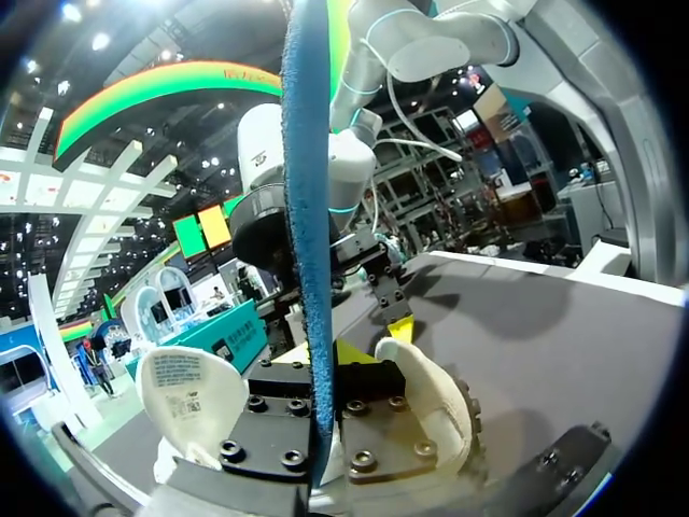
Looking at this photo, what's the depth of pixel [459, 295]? That's 366 millimetres.
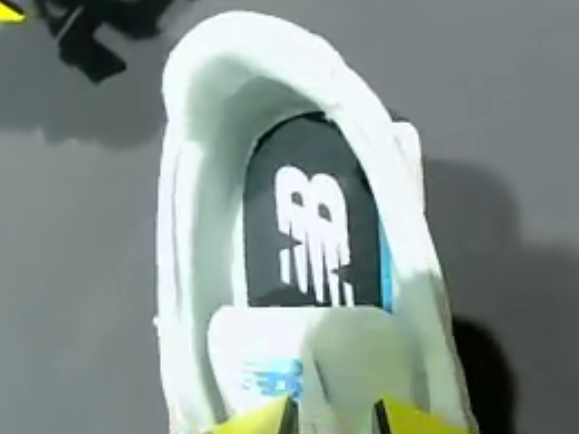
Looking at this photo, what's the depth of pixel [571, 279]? That's 182 millimetres.
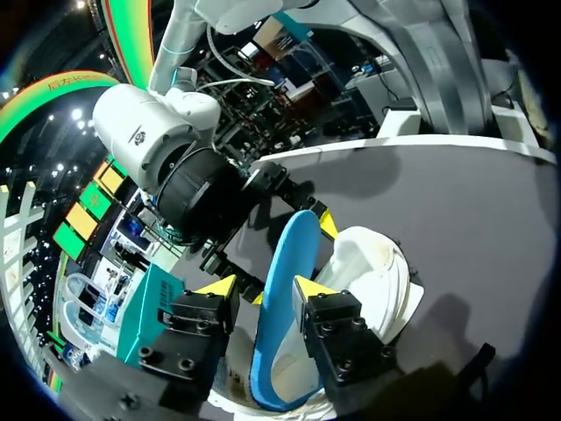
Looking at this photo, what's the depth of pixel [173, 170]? That's 110 millimetres.
